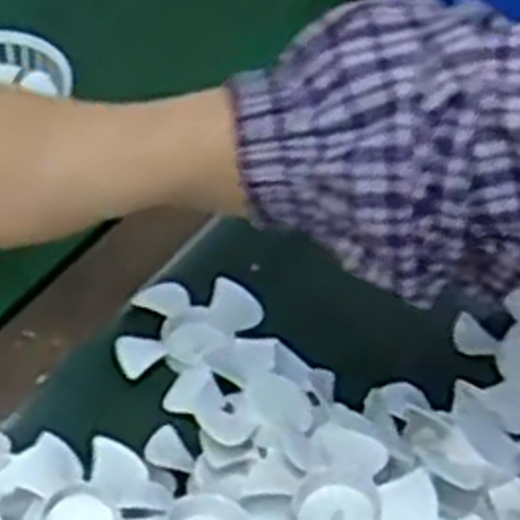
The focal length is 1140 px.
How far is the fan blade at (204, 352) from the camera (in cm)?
52.2
